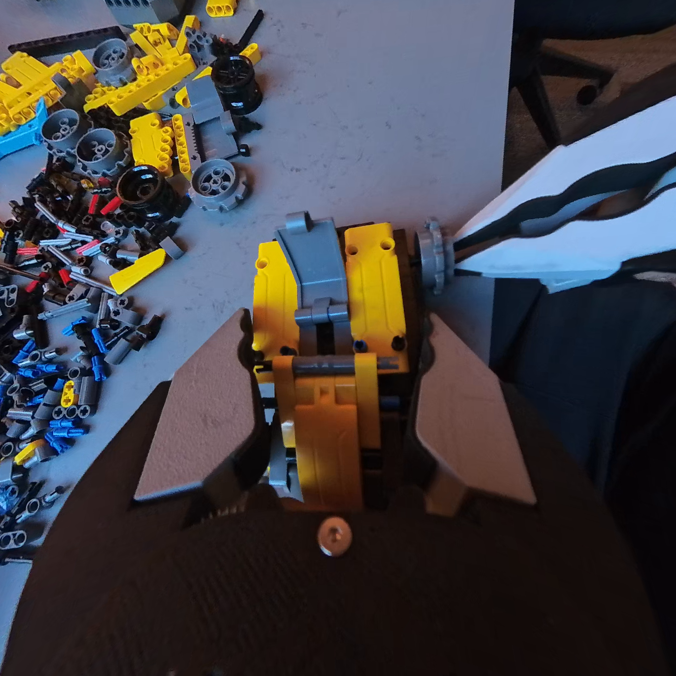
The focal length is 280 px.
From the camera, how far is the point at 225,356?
98 mm

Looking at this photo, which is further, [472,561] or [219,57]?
[219,57]

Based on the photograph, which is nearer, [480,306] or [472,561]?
[472,561]

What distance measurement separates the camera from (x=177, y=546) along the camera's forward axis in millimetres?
49

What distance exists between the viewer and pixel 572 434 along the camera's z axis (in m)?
0.221

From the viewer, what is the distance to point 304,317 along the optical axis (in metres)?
0.125

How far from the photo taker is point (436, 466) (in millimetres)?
66

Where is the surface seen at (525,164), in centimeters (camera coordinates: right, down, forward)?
(61.9, -57.4, 93.8)

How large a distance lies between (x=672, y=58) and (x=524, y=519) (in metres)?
1.792

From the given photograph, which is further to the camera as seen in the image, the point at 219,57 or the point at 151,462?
the point at 219,57

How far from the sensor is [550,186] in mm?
128

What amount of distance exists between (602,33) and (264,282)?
915 millimetres

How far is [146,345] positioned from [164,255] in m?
0.058

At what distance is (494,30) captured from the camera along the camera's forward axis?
0.212 meters

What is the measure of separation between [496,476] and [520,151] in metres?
1.247

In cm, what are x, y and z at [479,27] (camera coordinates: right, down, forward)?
(10.6, -23.4, 21.4)

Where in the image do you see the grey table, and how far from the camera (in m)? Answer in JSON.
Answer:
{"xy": [365, 128], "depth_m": 0.200}

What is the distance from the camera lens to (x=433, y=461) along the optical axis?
67 mm
